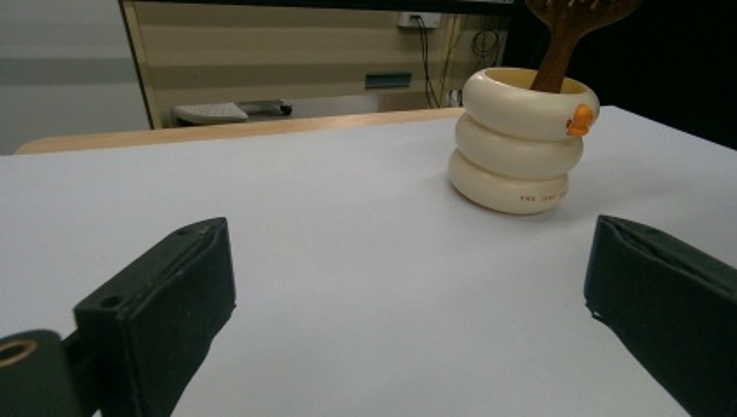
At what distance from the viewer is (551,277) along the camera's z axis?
0.252 meters

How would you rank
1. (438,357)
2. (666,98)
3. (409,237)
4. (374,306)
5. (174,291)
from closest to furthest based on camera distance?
1. (174,291)
2. (438,357)
3. (374,306)
4. (409,237)
5. (666,98)

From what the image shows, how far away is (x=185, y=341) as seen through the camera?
68 millimetres

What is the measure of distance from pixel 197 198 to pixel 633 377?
304 millimetres

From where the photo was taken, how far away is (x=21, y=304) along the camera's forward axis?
19.6 cm

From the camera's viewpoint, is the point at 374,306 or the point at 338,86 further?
the point at 338,86

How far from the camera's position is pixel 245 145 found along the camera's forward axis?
388mm

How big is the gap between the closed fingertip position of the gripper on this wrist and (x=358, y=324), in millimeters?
111

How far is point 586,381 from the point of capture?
0.612 feet

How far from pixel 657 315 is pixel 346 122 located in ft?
1.514

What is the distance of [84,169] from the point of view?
31.7cm

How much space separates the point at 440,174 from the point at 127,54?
1.193 m

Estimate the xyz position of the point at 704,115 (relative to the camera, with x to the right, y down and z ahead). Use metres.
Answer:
(0.715, -0.195, 0.791)

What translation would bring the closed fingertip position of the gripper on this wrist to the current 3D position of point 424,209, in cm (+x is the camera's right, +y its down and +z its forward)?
(3.7, -0.5, 19.8)

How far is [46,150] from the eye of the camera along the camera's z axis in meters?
0.380

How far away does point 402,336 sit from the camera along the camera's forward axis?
0.664 ft

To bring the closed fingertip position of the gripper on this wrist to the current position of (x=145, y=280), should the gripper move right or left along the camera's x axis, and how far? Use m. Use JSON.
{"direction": "left", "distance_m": 0.047}

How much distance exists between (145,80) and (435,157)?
1185 millimetres

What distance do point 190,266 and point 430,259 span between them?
8.03 inches

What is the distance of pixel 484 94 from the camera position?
28.0cm

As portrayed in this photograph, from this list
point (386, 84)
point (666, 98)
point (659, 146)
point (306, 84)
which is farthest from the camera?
point (386, 84)

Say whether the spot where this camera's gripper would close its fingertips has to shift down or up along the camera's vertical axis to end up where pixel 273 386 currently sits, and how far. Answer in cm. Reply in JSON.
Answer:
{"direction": "down", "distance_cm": 7.6}

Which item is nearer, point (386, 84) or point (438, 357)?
point (438, 357)

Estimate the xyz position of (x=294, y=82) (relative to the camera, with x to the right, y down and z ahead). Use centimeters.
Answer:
(-27.8, -48.1, 144.2)

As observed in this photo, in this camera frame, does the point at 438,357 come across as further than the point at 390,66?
No

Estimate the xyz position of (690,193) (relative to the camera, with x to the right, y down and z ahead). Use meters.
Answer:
(0.326, -0.014, 0.375)

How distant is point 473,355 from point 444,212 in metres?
0.136
